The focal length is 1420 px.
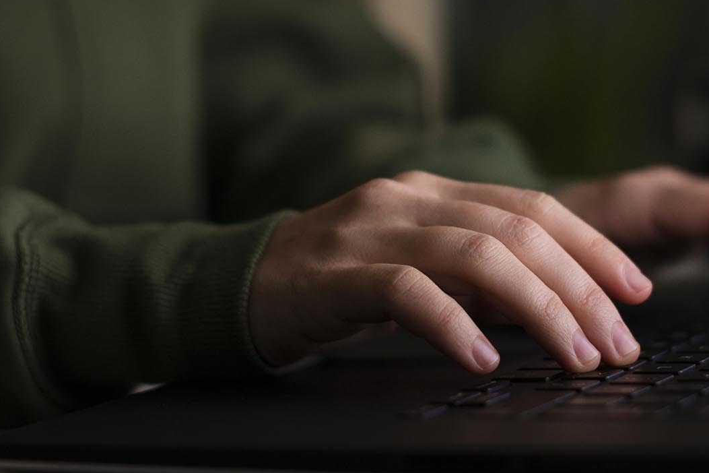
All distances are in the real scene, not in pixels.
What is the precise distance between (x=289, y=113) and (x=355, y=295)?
0.63 metres

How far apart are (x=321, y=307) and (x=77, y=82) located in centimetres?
54

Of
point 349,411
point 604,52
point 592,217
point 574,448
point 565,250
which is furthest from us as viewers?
point 604,52

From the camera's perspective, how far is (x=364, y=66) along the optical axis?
1.24 meters

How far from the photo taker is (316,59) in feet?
4.03

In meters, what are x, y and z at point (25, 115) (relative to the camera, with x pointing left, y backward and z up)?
(0.23, -1.01, 0.08)

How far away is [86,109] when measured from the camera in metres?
1.05

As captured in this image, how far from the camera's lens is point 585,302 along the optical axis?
1.78 ft

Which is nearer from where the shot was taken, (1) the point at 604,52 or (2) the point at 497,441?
(2) the point at 497,441

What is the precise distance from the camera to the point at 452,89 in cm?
381

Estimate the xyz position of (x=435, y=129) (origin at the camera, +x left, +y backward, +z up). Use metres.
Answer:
(-0.07, -1.31, 0.10)

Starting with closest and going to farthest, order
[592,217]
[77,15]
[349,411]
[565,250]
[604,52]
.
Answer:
[349,411], [565,250], [592,217], [77,15], [604,52]

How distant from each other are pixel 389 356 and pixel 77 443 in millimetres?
202

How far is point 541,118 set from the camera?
327cm

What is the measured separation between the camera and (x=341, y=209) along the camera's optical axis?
1.94 feet

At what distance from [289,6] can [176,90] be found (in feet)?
0.57

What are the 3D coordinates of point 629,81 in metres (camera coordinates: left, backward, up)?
(-0.66, -3.35, 0.37)

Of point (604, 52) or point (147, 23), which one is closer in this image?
point (147, 23)

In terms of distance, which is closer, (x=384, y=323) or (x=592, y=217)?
(x=384, y=323)

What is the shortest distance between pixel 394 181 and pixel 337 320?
0.09 m

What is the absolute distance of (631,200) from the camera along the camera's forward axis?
2.88 feet

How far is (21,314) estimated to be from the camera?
582mm

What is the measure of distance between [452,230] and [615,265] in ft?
0.25
